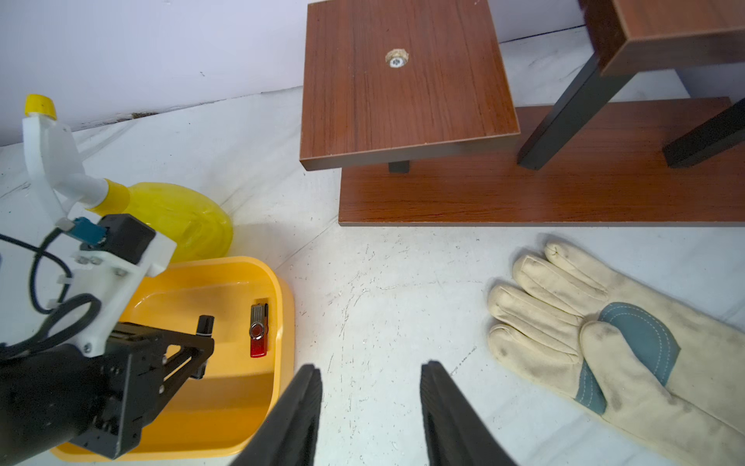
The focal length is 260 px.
Measured from the camera, the wood-grain stepped stand at <402, 80> is 19 cm away.
The work glove at <584, 334> sits 27 cm from the gripper's fingertips.
Depth aside, aligning with the wood-grain stepped stand at <402, 80> needs a move of 2 cm to the right and 9 cm up.
